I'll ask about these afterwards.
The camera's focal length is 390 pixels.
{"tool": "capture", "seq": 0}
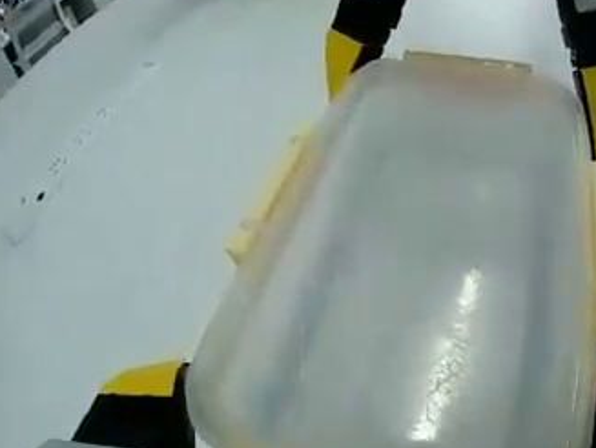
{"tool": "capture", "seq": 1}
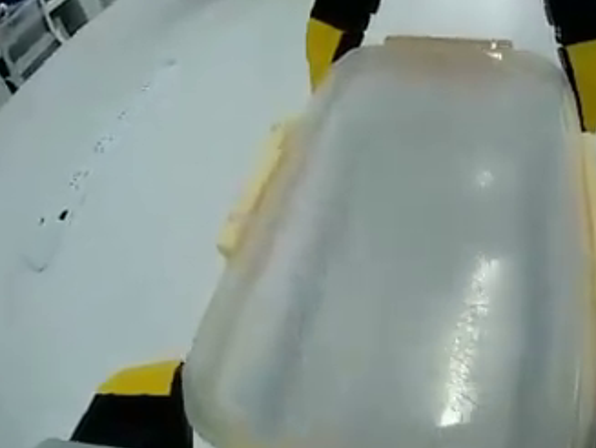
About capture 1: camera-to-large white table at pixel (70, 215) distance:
11.5in
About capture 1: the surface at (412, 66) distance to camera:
5.0in
